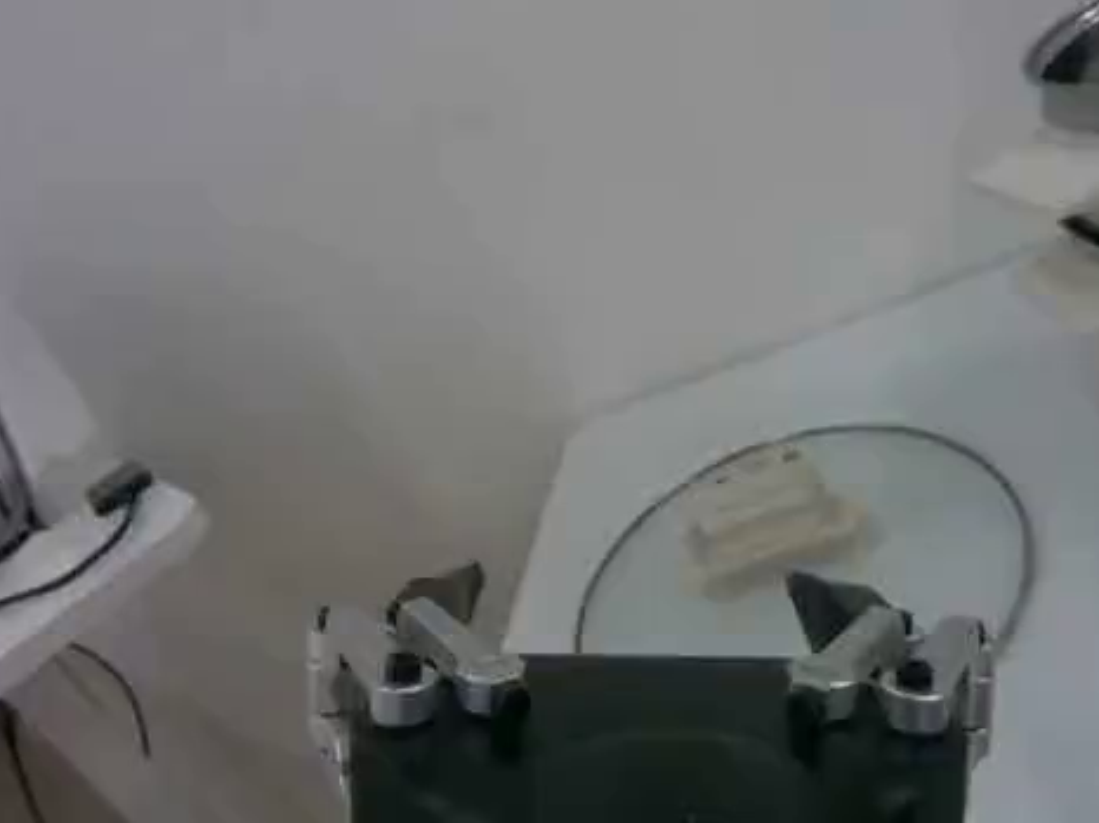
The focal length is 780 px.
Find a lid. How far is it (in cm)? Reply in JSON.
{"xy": [937, 543], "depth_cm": 45.4}
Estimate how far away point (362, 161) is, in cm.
72.3
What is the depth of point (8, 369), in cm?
89.7
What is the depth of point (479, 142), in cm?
69.9
